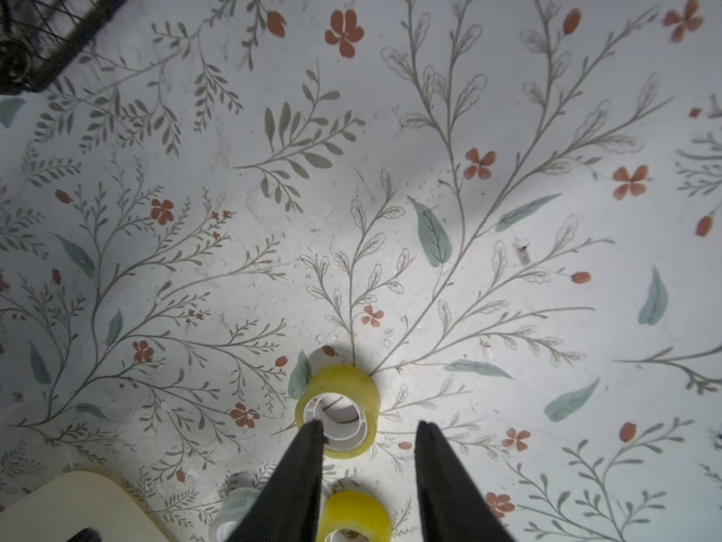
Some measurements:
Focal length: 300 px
which way to nudge the arm for the tape roll at pixel 344,382, left or right -> left
remaining end effector advance to the tape roll at pixel 344,382, in centimetres? Digits only. -> 5.7
